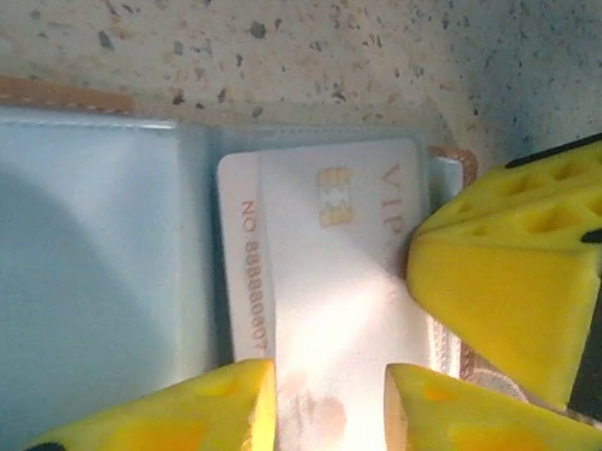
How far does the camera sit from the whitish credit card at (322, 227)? roughly 0.111 m
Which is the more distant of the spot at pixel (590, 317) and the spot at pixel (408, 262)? the spot at pixel (408, 262)
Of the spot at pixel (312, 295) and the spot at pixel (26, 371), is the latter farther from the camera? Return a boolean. false
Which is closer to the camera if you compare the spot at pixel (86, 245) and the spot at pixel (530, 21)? the spot at pixel (86, 245)
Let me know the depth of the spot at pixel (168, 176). roughly 0.093 m
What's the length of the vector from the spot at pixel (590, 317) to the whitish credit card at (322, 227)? roughly 0.052 m
